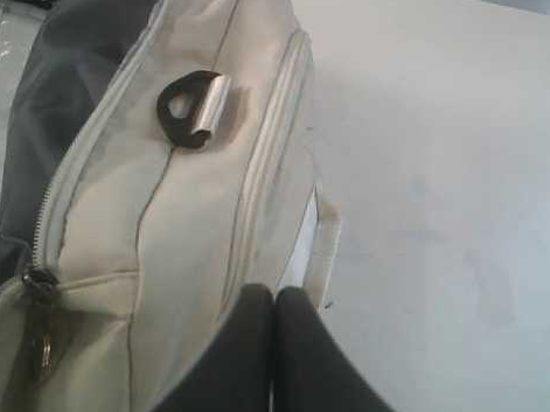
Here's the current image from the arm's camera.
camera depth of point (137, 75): 30 centimeters
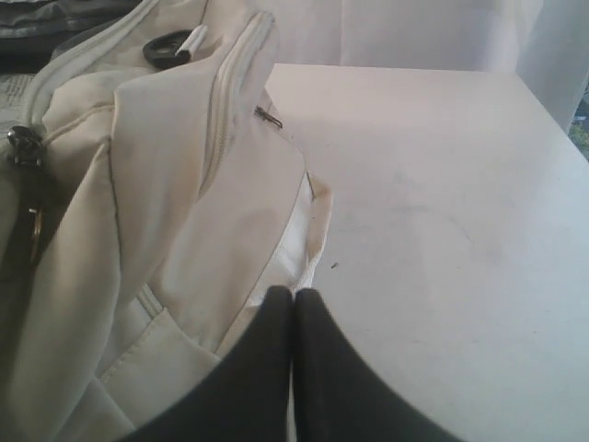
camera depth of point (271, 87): 66 centimeters
